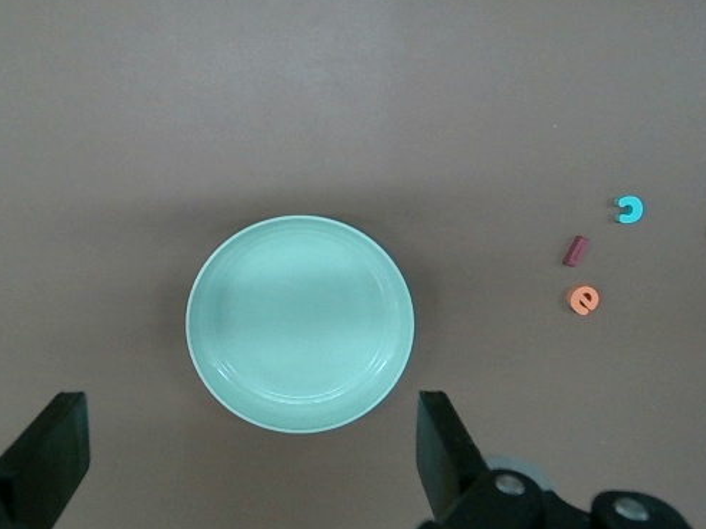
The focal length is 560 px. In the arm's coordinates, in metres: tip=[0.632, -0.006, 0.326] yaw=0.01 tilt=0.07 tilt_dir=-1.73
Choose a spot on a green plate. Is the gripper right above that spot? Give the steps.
Green plate: at (299, 316)
Going straight down, the gripper lands at: (282, 204)
Gap right in the picture: about 0.014 m
Gap up in the picture: about -0.100 m
Picture right, in the arm's axes = (cos(yaw), sin(yaw)) = (cos(0.01), sin(0.01)) = (1.000, 0.010)
Picture up, in the arm's axes = (-sin(yaw), cos(yaw)) = (-0.010, 1.000)
Move = gap right * picture right + gap up * picture up = 0.014 * (1.000, 0.010) + (-0.100) * (-0.010, 1.000) = (0.015, -0.100) m
Goal = tip + move = (0.632, -0.006) + (0.015, -0.100) = (0.647, -0.106) m
Length of the move = sqrt(0.015^2 + (-0.100)^2) = 0.101 m
Lined up (within 0.02 m)? 0.101 >= 0.02, so no
